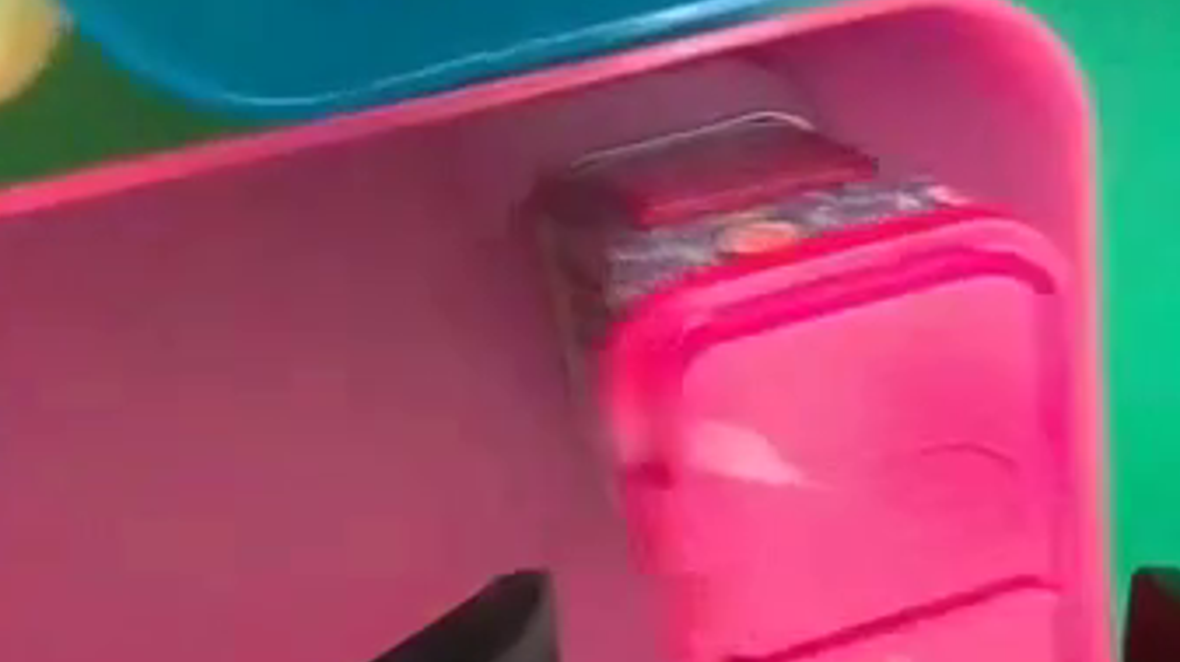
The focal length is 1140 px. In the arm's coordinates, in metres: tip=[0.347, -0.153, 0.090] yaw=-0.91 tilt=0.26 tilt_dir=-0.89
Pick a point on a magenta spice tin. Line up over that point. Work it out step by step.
Magenta spice tin: at (828, 495)
Where the gripper would land: (858, 611)
Error right in the picture ≈ -0.004 m
Error up in the picture ≈ 0.012 m
Picture right, in the arm's axes = (cos(yaw), sin(yaw)) = (cos(-0.91), sin(-0.91)) = (0.614, -0.790)
Picture up, in the arm's axes = (-sin(yaw), cos(yaw)) = (0.790, 0.614)
Move = error right × picture right + error up × picture up = -0.004 × (0.614, -0.790) + 0.012 × (0.790, 0.614) = (0.007, 0.011) m
Target = tip + move = (0.347, -0.153) + (0.007, 0.011) = (0.354, -0.142) m
Distance to move = √(0.007² + 0.011²) = 0.013 m
Lined up to begin with (within 0.02 m)? 0.013 < 0.02, so yes
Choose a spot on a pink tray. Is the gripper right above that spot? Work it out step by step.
Pink tray: at (148, 530)
Where the gripper would land: (858, 611)
Error right in the picture ≈ -0.085 m
Error up in the picture ≈ -0.021 m, after correcting for the viewing angle (in raw pixels, the point is above the landing spot)
Picture right, in the arm's axes = (cos(yaw), sin(yaw)) = (cos(-0.91), sin(-0.91)) = (0.614, -0.790)
Picture up, in the arm's axes = (-sin(yaw), cos(yaw)) = (0.790, 0.614)
Move = error right × picture right + error up × picture up = -0.085 × (0.614, -0.790) + (-0.021) × (0.790, 0.614) = (-0.069, 0.054) m
Target = tip + move = (0.347, -0.153) + (-0.069, 0.054) = (0.278, -0.099) m
Distance to move = √((-0.069)² + 0.054²) = 0.088 m
Lined up (within 0.02 m)? 0.088 ≥ 0.02, so no
